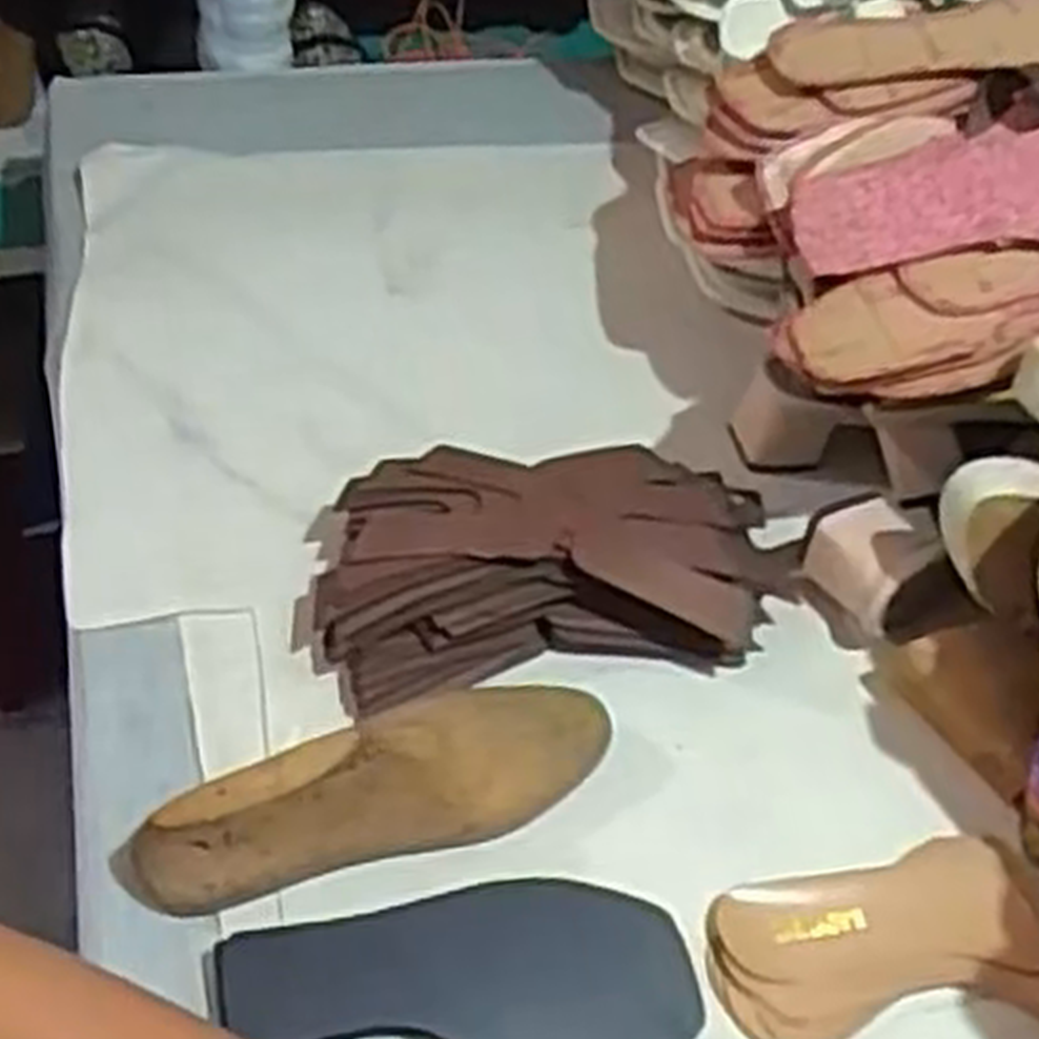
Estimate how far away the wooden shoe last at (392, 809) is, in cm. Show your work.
Opposite edges: (115, 872), (610, 721)
Actual size ≈ 25.1 cm
Apparent size = √((610 - 115)² + (872 - 721)²) = 518 px
Focal length ≈ 1460 px
Distance = focal length · actual size / apparent size = 1460 · 25.1 / 518 = 70.7 cm
